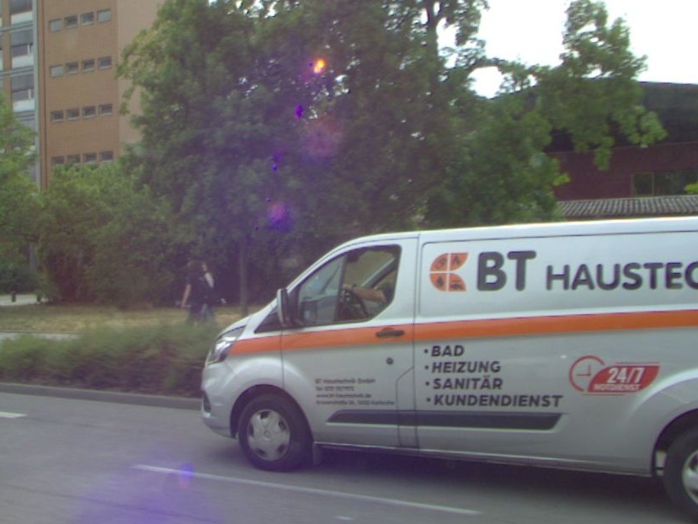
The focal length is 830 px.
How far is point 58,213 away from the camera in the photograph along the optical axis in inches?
974

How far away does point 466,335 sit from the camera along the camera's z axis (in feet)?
20.5

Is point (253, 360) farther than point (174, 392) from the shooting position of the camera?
No

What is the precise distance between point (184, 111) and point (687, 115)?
3747 cm

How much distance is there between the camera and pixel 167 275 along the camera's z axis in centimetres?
2886

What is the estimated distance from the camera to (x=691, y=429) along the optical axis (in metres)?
5.67

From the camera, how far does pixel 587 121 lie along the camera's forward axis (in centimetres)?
1879

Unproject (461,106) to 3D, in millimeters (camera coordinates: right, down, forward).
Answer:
(2972, -4050, 23364)

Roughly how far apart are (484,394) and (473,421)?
0.21 metres

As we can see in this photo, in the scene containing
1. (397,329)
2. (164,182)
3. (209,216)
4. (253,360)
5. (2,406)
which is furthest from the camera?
(164,182)

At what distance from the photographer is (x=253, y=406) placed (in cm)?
707

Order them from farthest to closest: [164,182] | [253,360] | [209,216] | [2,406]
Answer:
[164,182] > [209,216] > [2,406] > [253,360]

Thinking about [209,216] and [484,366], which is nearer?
[484,366]

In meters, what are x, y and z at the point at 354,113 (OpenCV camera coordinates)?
(0.07, -3.58, 21.04)

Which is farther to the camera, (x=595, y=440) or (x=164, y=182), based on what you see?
(x=164, y=182)

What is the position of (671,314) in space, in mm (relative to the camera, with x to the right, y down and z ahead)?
(2071, 336, 5781)

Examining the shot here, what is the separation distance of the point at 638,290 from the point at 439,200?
44.0 ft

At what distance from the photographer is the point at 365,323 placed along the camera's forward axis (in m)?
6.68

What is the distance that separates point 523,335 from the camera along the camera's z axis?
6.11 metres

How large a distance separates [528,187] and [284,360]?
41.7 feet

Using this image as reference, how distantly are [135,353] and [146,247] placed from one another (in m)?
16.6

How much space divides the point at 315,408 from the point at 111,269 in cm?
2596

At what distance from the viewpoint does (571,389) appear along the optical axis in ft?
19.6
